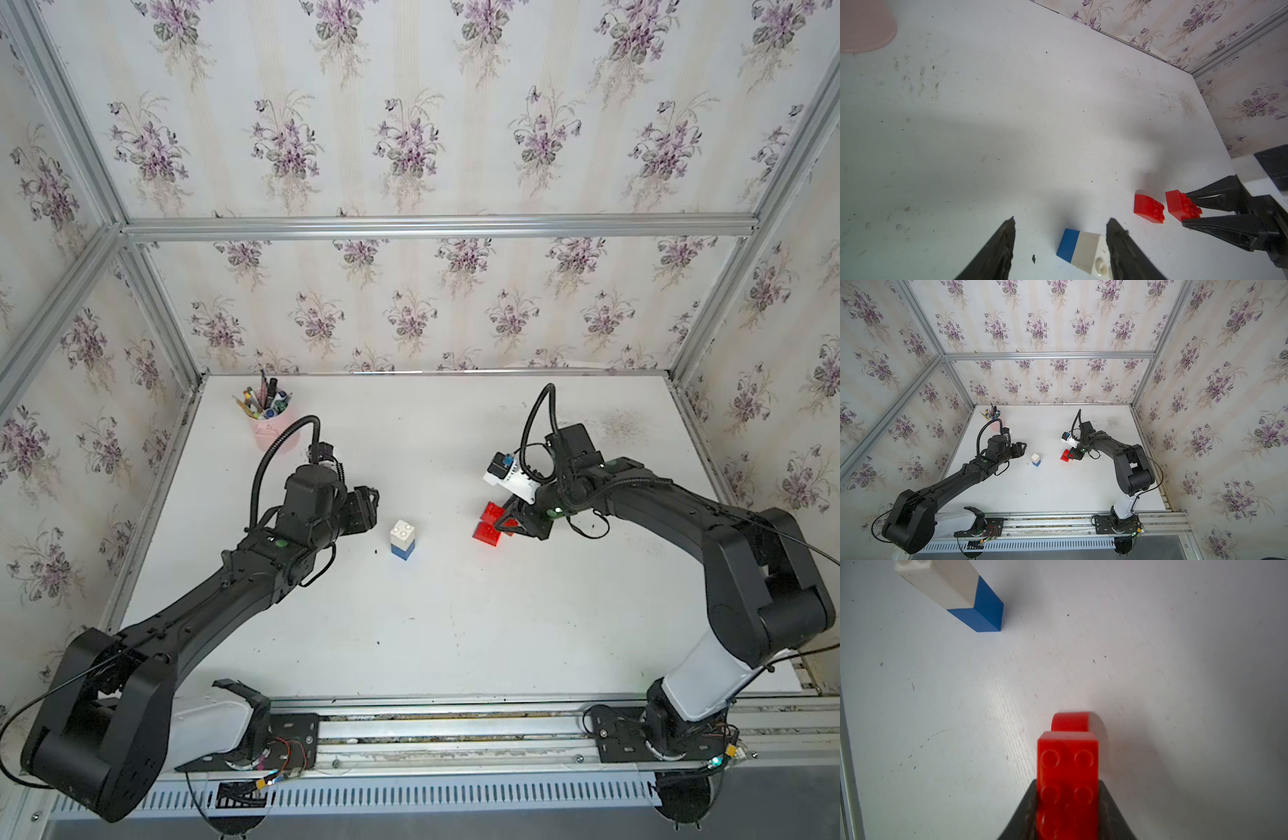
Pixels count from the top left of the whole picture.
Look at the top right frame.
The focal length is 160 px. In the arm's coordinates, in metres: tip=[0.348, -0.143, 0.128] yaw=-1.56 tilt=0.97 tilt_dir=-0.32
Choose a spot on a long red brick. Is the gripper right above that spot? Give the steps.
Long red brick: at (1177, 204)
Going straight down, the gripper lands at: (1020, 220)
Error right in the picture ≈ 0.239 m
Error up in the picture ≈ 0.018 m
Picture right, in the arm's axes = (cos(yaw), sin(yaw)) = (cos(-1.56), sin(-1.56)) = (0.011, -1.000)
Picture up, in the arm's axes = (-sin(yaw), cos(yaw)) = (1.000, 0.011)
Move = error right * picture right + error up * picture up = 0.239 * (0.011, -1.000) + 0.018 * (1.000, 0.011) = (0.021, -0.239) m
Target = tip + move = (0.348, -0.143) + (0.021, -0.239) = (0.369, -0.382) m
Length of the move = sqrt(0.021^2 + (-0.239)^2) = 0.240 m
Lined up (within 0.02 m)? 0.240 >= 0.02, so no
